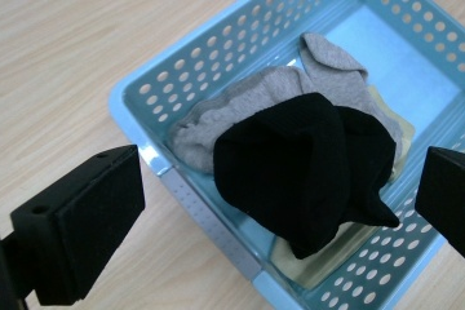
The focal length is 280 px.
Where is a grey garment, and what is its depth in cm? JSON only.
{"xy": [336, 72], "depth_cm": 27.6}
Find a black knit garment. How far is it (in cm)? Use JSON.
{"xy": [326, 186], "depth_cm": 17.0}
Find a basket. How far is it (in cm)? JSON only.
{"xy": [451, 78], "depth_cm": 29.7}
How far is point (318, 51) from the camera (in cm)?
27.5
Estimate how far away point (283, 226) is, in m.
0.181
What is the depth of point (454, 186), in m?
0.079
